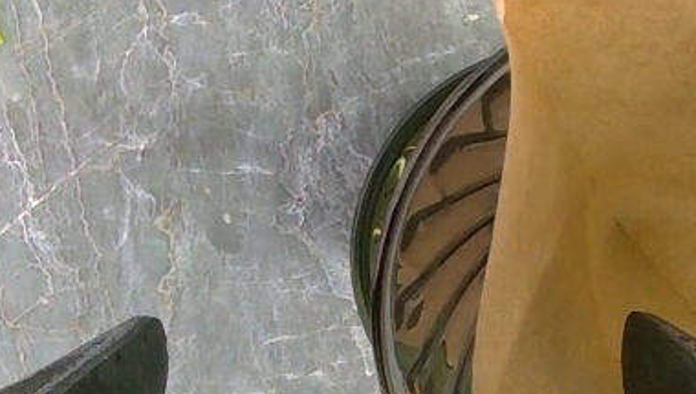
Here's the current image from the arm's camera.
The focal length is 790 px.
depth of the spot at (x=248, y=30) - 0.27 metres.
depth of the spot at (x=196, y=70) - 0.28 metres.
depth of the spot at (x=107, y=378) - 0.12 metres.
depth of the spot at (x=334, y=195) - 0.28 metres.
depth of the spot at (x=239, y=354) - 0.29 metres.
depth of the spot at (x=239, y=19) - 0.27 metres.
